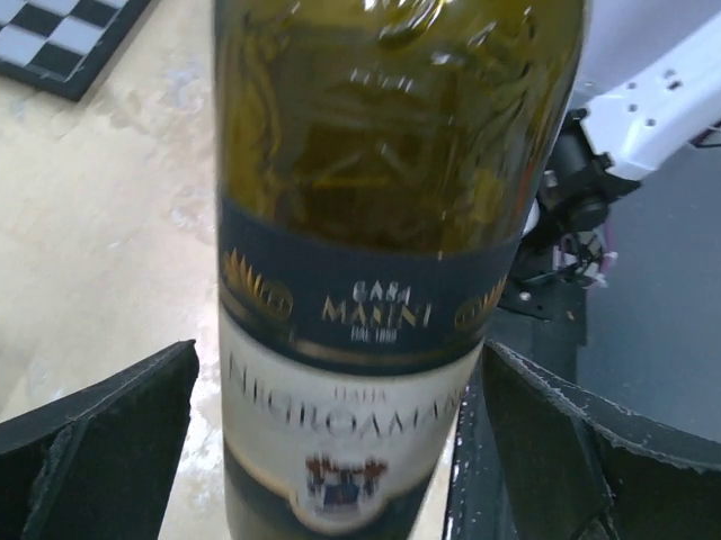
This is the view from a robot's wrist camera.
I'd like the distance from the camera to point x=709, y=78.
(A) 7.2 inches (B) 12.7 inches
(B) 12.7 inches
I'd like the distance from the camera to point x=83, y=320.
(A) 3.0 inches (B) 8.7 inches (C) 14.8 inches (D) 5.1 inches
(C) 14.8 inches
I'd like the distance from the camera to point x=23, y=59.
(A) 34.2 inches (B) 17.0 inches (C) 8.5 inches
(B) 17.0 inches
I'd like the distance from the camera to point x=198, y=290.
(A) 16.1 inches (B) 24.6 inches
(A) 16.1 inches
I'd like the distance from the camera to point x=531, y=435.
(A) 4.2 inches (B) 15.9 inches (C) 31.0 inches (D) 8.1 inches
(A) 4.2 inches
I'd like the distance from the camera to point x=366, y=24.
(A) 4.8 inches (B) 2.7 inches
(B) 2.7 inches
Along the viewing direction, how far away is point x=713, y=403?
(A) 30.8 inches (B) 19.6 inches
(B) 19.6 inches
